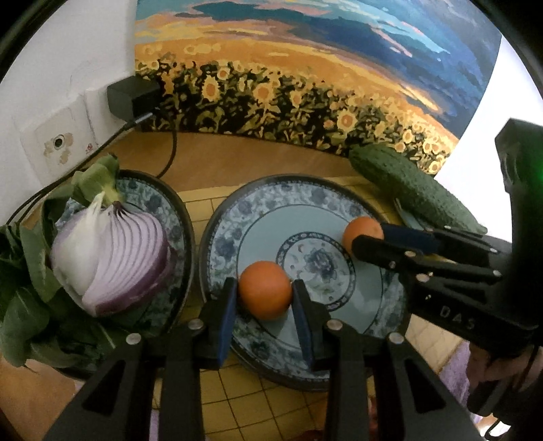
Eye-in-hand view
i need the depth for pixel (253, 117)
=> 23.4 cm
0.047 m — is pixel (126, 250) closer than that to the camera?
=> no
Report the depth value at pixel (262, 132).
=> 25.1 cm
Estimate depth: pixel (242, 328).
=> 11.6 cm
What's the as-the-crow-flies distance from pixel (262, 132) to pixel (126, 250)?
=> 22.5 cm
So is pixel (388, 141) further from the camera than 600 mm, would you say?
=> no
